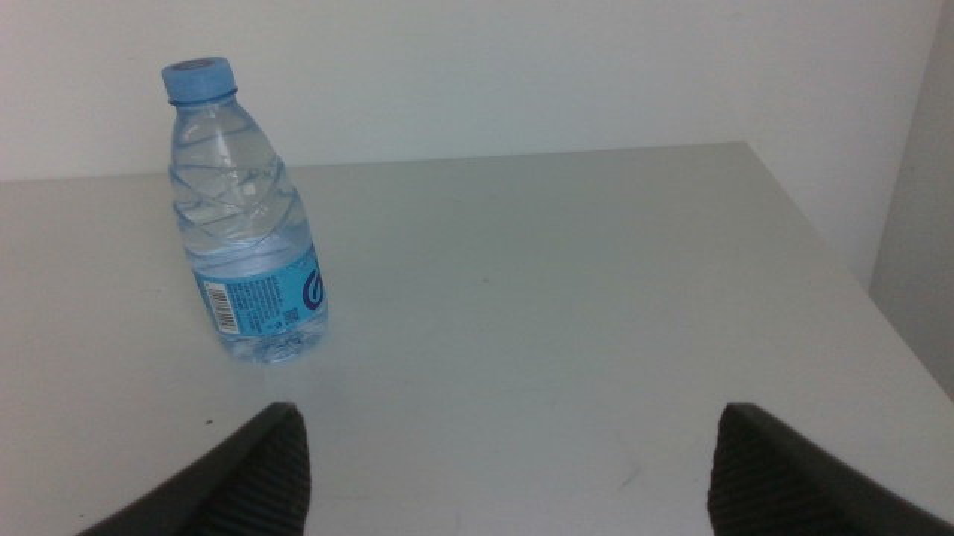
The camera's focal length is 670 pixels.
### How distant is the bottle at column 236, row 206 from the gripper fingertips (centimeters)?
It measures 26.0 cm.

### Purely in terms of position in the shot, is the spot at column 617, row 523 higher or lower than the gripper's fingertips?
In the shot, the spot at column 617, row 523 appears lower than the gripper's fingertips.

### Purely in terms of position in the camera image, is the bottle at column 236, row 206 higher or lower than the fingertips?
The bottle at column 236, row 206 is higher in the camera image.

